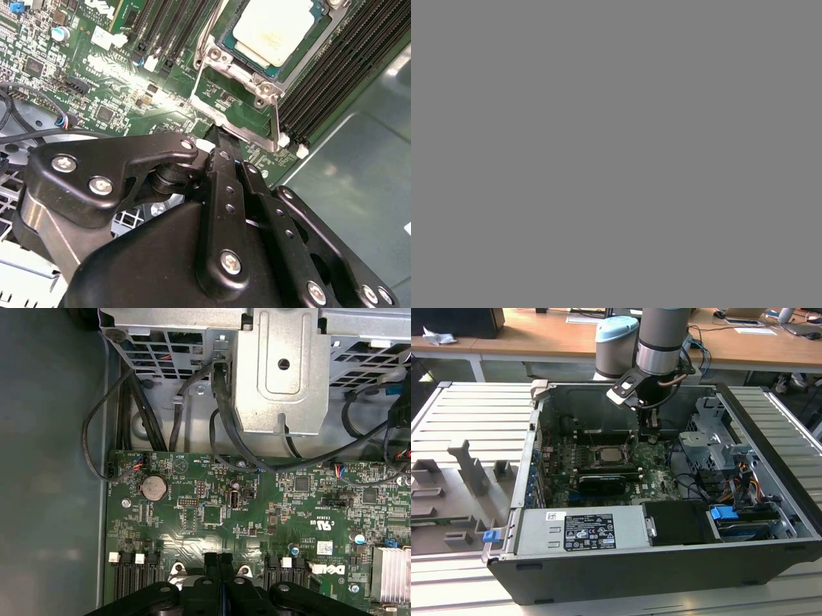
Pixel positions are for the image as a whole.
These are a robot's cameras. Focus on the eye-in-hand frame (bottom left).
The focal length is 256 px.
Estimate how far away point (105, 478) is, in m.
0.190
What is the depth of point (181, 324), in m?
0.132
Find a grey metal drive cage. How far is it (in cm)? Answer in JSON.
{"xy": [283, 373], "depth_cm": 13.0}
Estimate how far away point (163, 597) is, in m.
0.101
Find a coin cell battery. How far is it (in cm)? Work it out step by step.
Pixel: (154, 487)
Edges: (143, 496), (165, 479)
Size in the image = √((165 - 143)² + (496 - 479)²) = 28 px
Physical size ≈ 2.2 cm
Depth = focal length · physical size / size in the image = 256 · 2.2 / 28 = 20.1 cm
